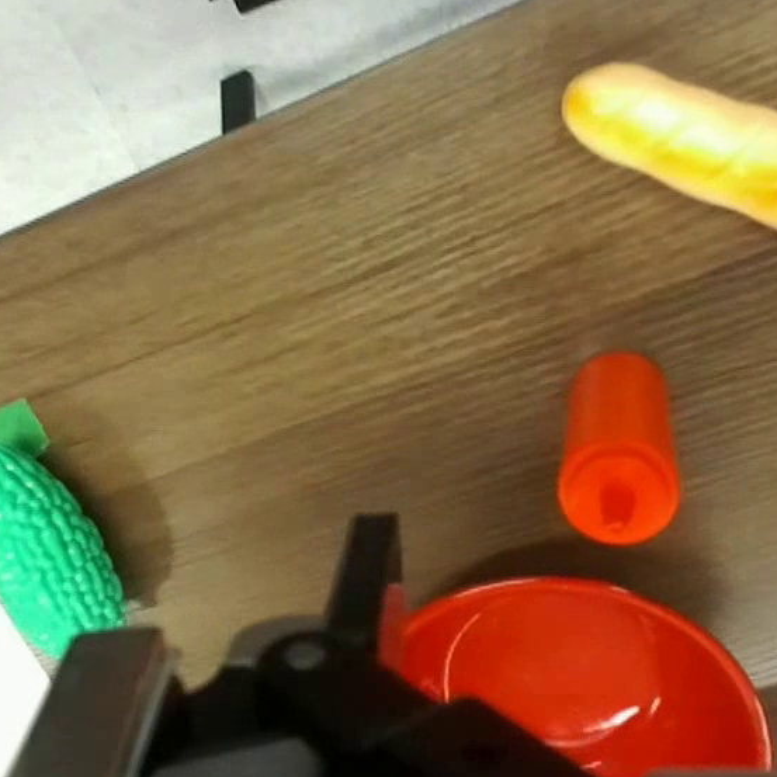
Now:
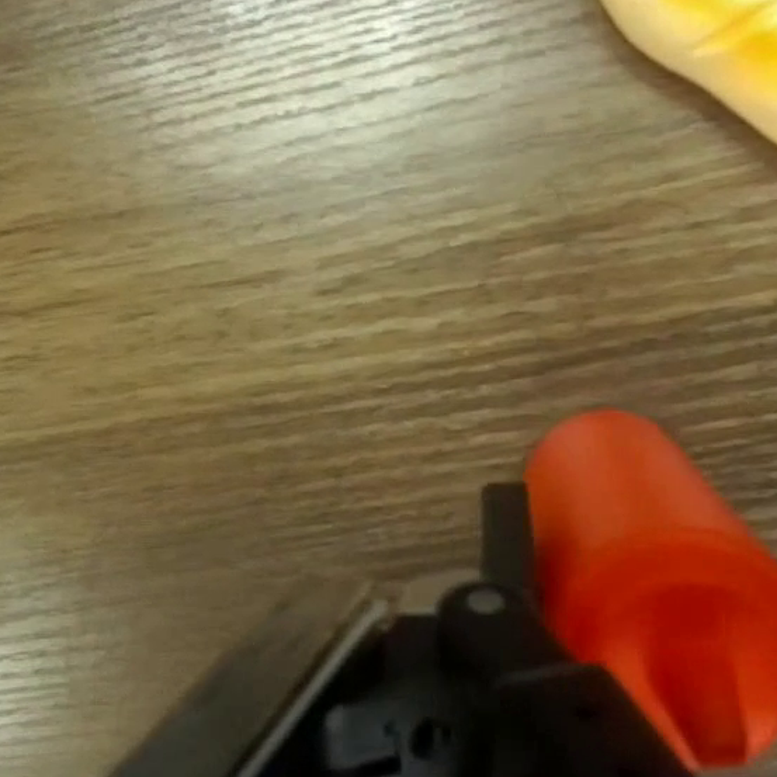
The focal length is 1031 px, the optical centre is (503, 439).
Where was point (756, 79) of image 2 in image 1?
[667, 171]
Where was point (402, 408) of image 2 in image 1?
[498, 372]
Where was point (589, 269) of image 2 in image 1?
[591, 275]
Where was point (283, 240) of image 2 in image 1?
[411, 291]
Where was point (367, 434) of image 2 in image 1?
[481, 390]
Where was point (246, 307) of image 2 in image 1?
[397, 332]
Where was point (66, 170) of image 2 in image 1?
[276, 274]
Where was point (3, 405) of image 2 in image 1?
[266, 412]
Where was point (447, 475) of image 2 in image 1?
[530, 403]
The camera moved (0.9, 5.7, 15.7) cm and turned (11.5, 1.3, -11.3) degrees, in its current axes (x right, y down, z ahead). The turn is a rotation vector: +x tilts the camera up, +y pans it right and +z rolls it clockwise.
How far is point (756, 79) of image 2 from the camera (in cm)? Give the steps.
In image 1: (667, 171)
Lens distortion: small
Corrected for the turn = (667, 171) rotated by (-11.5, -1.3, 11.3) degrees = (667, 416)
Disparity in y = 416 - 79 = 337 px
Pixels from centre = 416 - 439 = -23 px
Depth = (focal length * move down - pixels from centre * move ahead) / disparity = (1031 * 5.7 - (-23) * 15.7) / 337 = (5876.7 - (-361.1)) / 337 = 6237.8 / 337 = 18.5 cm
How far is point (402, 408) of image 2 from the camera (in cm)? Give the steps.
In image 1: (498, 372)
Lens distortion: small
Corrected for the turn = (498, 372) rotated by (-11.5, -1.3, 11.3) degrees = (467, 577)
Disparity in y = 577 - 408 = 169 px
Pixels from centre = 577 - 439 = 138 px
Depth = (focal length * move down - pixels from centre * move ahead) / disparity = (1031 * 5.7 - 138 * 15.7) / 169 = (5876.7 - 2166.6) / 169 = 3710.1 / 169 = 22.0 cm
